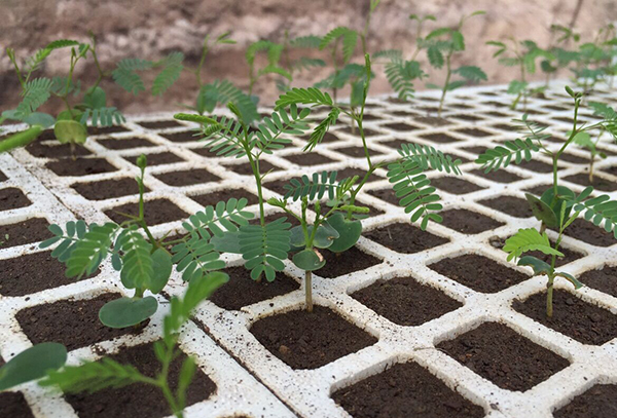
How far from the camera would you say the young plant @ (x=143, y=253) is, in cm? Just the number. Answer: 33.5
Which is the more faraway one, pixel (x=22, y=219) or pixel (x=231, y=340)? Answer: pixel (x=22, y=219)
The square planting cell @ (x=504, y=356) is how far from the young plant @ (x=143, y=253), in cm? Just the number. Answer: 15.0
